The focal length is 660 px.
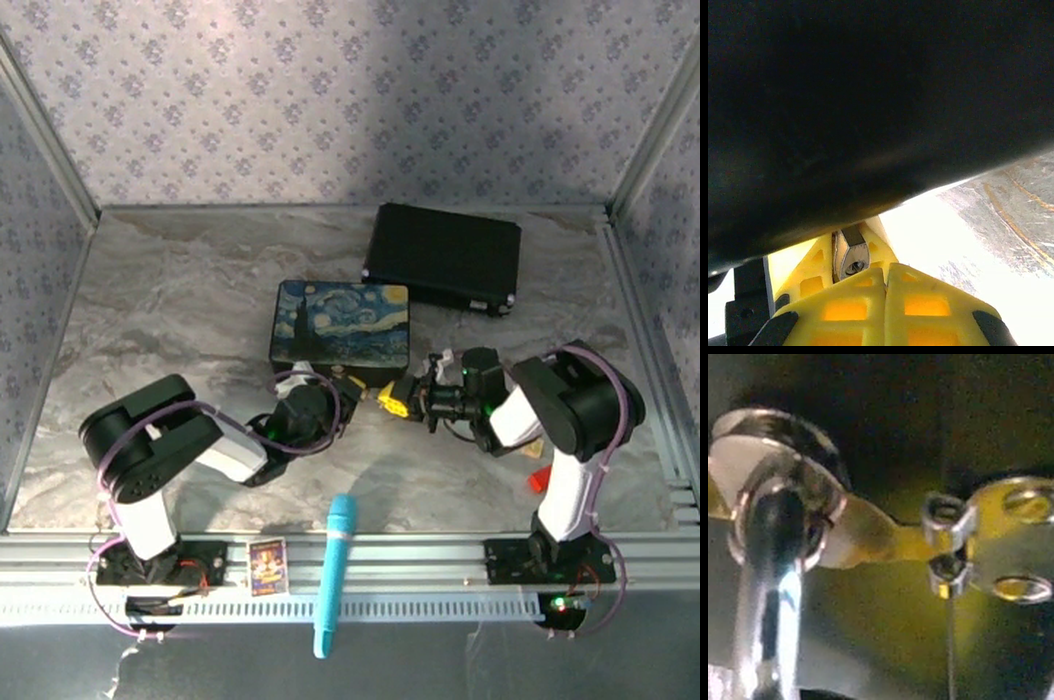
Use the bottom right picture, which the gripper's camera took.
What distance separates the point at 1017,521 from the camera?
0.245 feet

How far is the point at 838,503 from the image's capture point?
76 mm

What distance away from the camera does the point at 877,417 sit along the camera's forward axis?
0.067m

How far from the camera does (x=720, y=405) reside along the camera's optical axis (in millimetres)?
68

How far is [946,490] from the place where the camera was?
76 millimetres

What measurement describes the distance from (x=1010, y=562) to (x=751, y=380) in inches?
1.51

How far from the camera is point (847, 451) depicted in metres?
0.073

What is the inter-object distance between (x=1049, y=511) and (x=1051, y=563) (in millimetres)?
11

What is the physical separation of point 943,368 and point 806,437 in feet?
0.057

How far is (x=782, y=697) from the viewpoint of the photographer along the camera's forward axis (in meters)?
0.063

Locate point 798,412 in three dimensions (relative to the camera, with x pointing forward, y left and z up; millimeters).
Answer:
(68, 9, 12)

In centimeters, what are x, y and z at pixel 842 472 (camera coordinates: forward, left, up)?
(7.4, 0.4, 0.6)

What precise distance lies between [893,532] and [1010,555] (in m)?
0.014

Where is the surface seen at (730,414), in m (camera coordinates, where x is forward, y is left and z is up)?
(0.069, 0.016, 0.012)

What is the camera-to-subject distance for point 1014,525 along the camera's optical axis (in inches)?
2.96

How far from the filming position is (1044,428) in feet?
0.211
